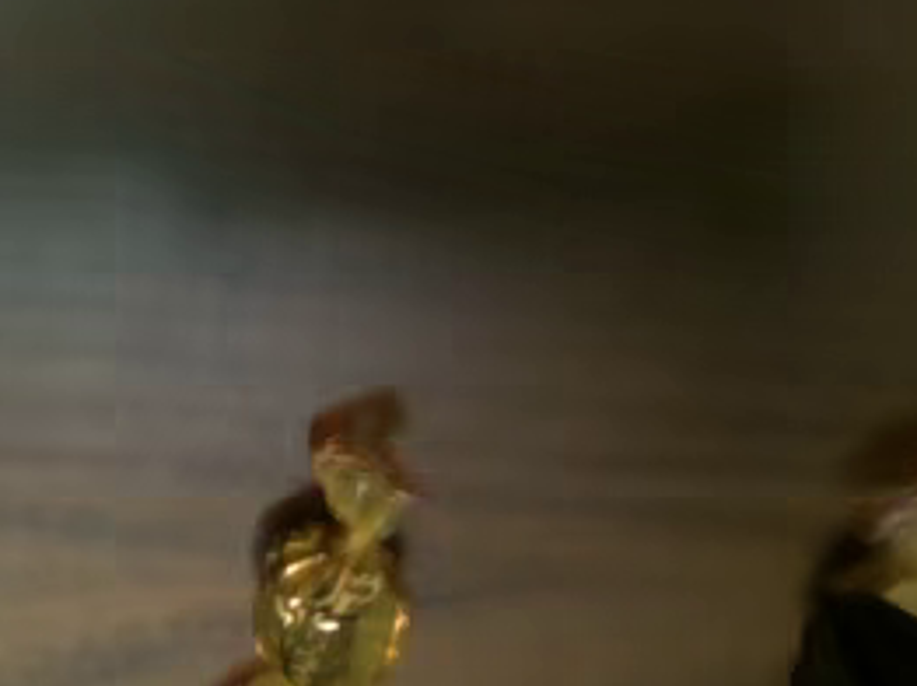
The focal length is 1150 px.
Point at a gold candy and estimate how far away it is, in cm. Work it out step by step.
Location: (327, 547)
Edges: (256, 567), (409, 606)
Apparent size = √((409 - 256)² + (606 - 567)²) = 158 px
Physical size ≈ 2.2 cm
Depth = focal length × physical size / apparent size = 1150 × 2.2 / 158 = 16.0 cm
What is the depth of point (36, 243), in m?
0.136
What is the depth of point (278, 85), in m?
0.130
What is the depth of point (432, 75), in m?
0.130
